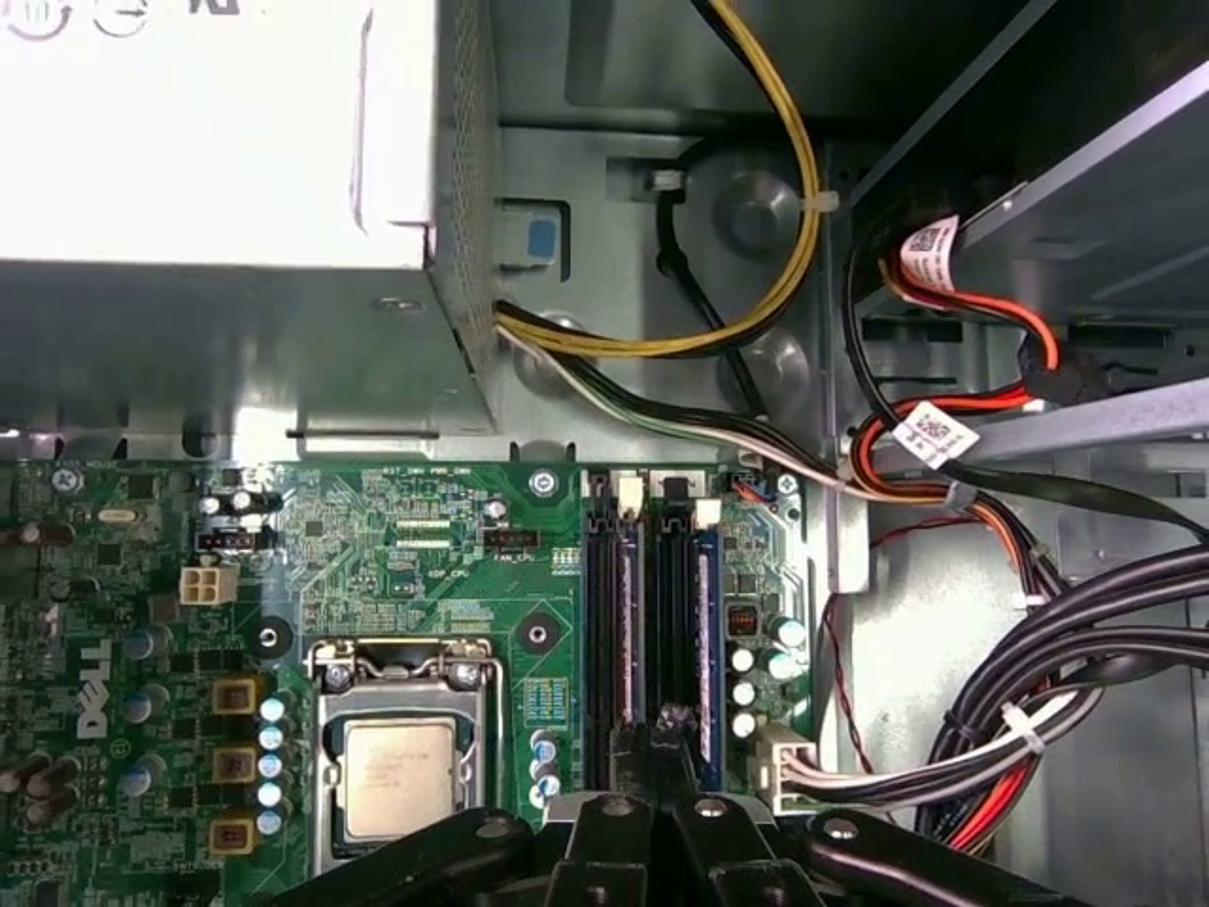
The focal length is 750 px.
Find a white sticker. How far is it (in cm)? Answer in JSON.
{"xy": [926, 254], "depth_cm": 17.5}
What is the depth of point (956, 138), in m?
0.180
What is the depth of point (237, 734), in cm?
20.5
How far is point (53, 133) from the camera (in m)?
0.076
